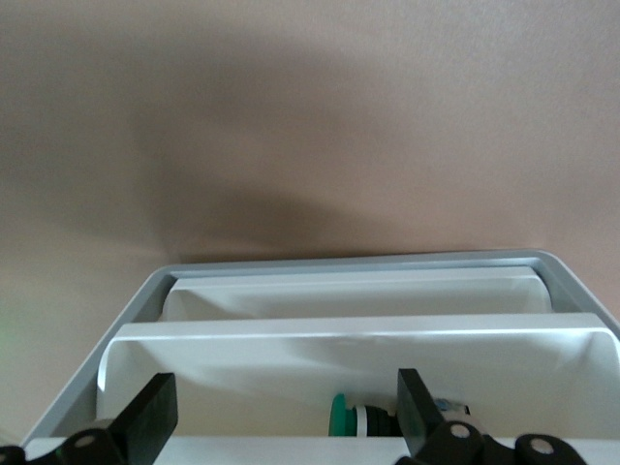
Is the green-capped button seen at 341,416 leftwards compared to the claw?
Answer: no
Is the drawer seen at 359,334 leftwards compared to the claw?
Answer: no
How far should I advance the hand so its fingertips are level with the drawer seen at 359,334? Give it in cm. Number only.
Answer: 2.5
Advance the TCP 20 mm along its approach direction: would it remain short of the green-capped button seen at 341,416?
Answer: yes
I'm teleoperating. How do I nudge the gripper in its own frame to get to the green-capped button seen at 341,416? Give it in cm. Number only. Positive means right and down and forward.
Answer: [2.6, 4.1, 4.0]
